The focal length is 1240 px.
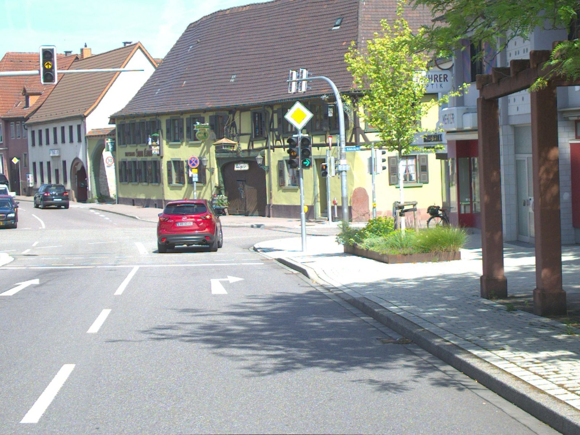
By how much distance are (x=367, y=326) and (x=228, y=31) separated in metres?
62.6

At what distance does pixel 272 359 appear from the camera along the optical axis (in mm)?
12041

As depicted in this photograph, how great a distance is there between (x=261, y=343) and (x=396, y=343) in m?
1.47

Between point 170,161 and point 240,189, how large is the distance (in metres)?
7.19

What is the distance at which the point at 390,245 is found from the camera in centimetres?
2633

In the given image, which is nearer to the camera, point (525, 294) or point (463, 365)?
point (463, 365)

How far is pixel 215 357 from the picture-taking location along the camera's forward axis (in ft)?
40.2

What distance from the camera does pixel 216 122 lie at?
234ft

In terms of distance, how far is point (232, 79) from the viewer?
7137 cm

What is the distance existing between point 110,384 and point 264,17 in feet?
209

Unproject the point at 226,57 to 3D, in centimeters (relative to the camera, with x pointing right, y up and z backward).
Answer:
(-380, 949, -7395)

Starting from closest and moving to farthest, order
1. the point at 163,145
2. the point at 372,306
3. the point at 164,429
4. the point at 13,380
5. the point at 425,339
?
1. the point at 164,429
2. the point at 13,380
3. the point at 425,339
4. the point at 372,306
5. the point at 163,145

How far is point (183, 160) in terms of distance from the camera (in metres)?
75.9

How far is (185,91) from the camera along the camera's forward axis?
75944 mm

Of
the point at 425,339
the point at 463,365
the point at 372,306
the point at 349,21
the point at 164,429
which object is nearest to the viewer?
the point at 164,429

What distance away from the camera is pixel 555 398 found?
9.09m

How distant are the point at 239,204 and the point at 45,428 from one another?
62448 millimetres

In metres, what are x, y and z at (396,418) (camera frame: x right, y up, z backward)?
(0.75, -1.41, -8.81)

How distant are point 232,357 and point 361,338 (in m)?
2.08

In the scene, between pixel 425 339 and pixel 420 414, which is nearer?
pixel 420 414

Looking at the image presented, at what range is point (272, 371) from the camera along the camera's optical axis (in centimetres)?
1135

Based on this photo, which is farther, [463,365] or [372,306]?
[372,306]

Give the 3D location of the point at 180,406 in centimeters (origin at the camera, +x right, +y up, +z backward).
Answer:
(-82, -140, -926)
